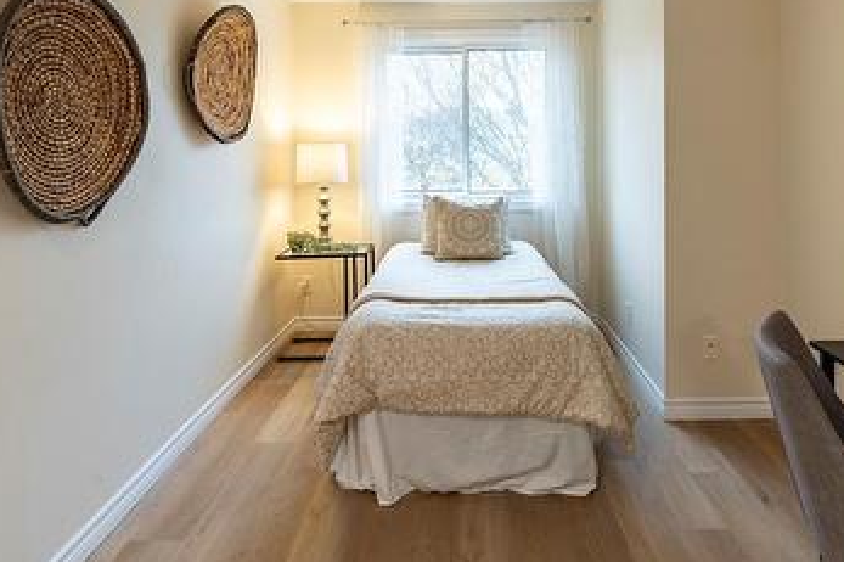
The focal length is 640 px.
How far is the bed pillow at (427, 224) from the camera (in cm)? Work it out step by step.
Edges: (428, 194), (427, 254)
Real span ≈ 38.9 cm
Span in pixels = sqrt((428 - 427)^2 + (254 - 194)^2) = 60 px
Distance = focal length * real span / span in pixels = 640 * 38.9 / 60 = 414.9 cm
